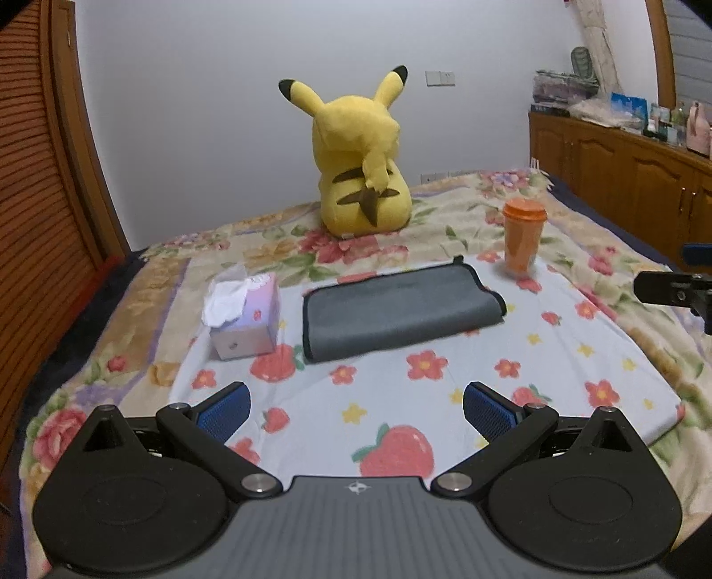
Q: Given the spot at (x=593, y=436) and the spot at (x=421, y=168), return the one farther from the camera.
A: The spot at (x=421, y=168).
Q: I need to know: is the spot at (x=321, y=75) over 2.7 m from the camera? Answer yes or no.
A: No.
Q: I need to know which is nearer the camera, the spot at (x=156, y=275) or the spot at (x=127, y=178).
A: The spot at (x=156, y=275).
